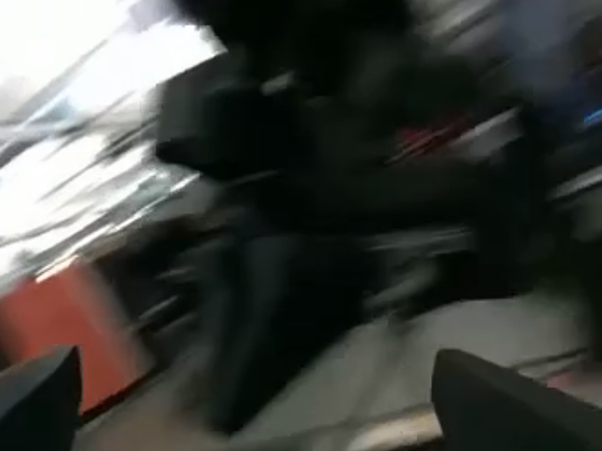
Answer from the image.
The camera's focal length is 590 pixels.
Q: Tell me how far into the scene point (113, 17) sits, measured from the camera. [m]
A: 3.998 m.
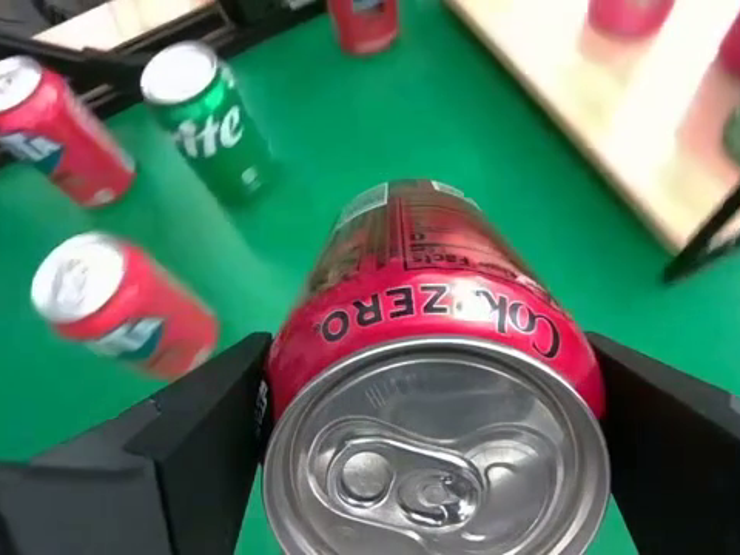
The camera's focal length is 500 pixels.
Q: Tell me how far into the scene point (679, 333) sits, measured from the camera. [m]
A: 0.339 m.
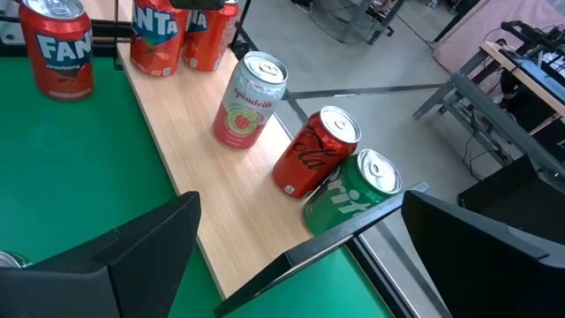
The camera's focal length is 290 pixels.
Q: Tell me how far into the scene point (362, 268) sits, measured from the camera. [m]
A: 0.423 m.
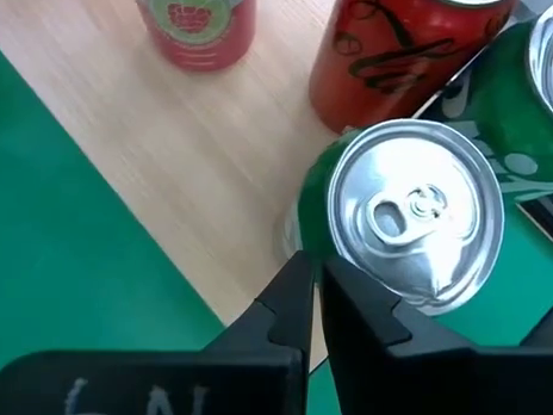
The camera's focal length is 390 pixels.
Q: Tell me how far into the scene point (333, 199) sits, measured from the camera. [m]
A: 0.108 m.
